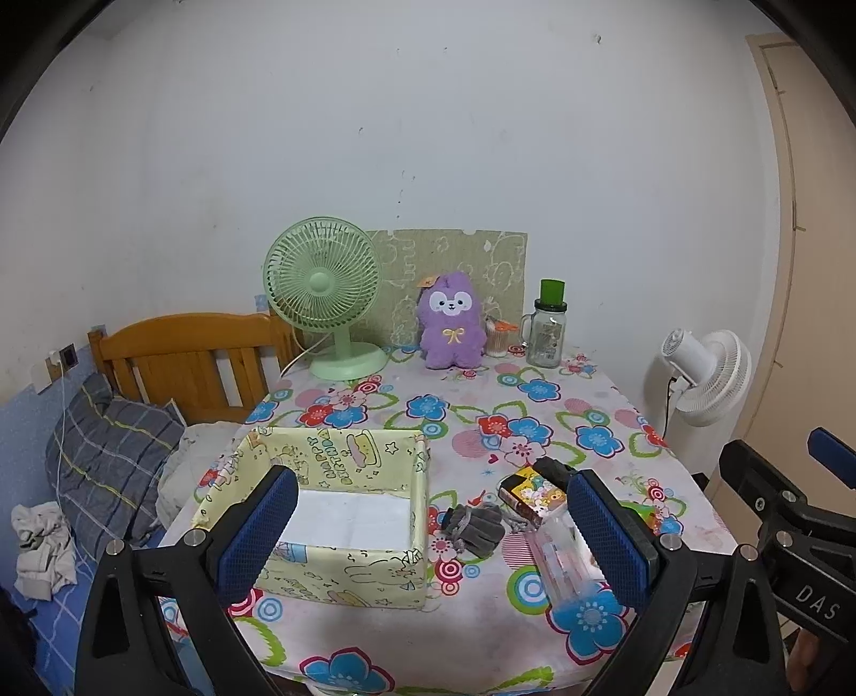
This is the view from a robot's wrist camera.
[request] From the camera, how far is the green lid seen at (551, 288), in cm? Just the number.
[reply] 63.0
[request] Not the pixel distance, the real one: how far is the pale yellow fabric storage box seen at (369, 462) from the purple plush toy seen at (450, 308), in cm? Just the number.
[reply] 43.0
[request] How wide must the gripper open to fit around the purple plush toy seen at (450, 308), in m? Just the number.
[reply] 0.125
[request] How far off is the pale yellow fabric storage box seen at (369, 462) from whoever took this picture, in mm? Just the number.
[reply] 342
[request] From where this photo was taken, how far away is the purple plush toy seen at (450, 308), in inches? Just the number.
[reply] 27.0
